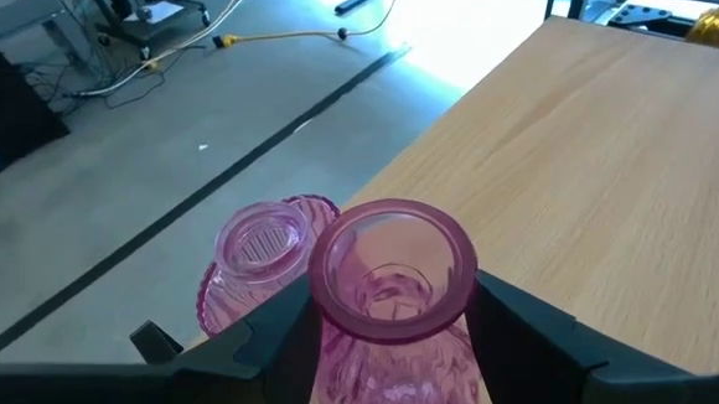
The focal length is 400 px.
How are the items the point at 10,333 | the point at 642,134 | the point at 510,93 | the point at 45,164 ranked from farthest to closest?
the point at 45,164
the point at 10,333
the point at 510,93
the point at 642,134

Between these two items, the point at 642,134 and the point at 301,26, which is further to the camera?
the point at 301,26

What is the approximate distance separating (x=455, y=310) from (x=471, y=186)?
16.7 centimetres

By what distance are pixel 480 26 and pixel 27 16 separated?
7.745 feet

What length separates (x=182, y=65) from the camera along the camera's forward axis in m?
2.413

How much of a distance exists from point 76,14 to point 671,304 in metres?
3.237

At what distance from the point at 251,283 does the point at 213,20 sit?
3.090 meters

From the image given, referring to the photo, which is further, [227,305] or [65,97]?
[65,97]

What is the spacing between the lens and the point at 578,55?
31.5 centimetres

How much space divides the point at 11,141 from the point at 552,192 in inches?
97.60

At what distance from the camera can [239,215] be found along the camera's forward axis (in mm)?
142

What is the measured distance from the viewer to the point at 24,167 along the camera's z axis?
76.29 inches

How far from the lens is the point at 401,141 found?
1711 millimetres

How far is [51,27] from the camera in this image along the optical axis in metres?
2.166

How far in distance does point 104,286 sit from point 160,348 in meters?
1.479

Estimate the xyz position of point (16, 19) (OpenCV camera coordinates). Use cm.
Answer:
(-170.8, -91.0, 199.4)

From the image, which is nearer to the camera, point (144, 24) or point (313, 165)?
point (313, 165)

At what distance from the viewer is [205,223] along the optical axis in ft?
5.014

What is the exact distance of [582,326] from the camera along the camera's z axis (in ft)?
0.236

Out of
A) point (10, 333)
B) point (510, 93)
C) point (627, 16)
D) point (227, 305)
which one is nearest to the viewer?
point (227, 305)

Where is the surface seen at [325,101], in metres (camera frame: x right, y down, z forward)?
(-0.170, -0.498, 1.999)

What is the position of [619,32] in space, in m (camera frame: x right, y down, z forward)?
(0.209, -0.136, 0.326)

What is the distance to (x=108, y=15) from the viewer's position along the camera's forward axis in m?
2.550
